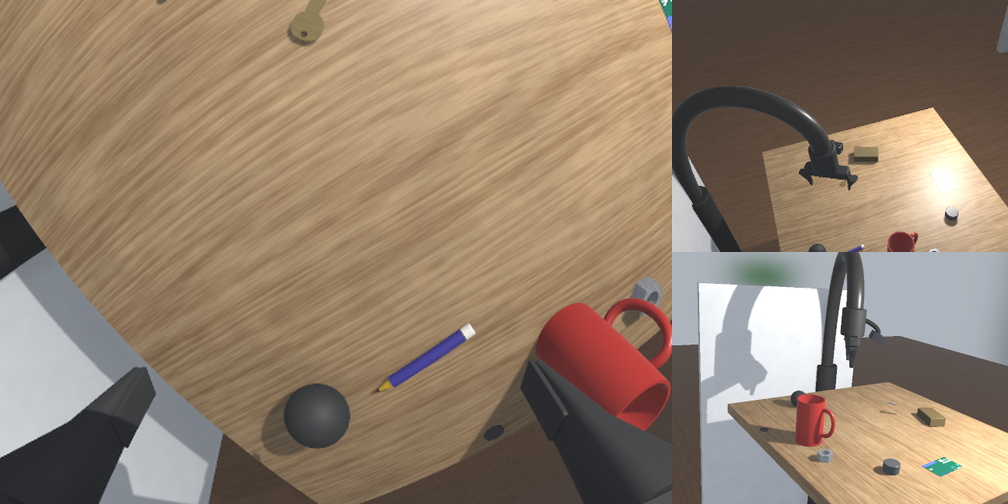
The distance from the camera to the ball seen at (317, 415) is 0.24 meters.
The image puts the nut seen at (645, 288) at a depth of 0.26 meters.
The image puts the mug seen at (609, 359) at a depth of 0.20 meters.
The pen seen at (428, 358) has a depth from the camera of 0.27 meters.
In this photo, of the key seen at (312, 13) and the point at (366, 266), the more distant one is the point at (366, 266).
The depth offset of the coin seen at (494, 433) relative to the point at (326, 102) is 0.12 meters.
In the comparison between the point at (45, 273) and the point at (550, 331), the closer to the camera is the point at (550, 331).
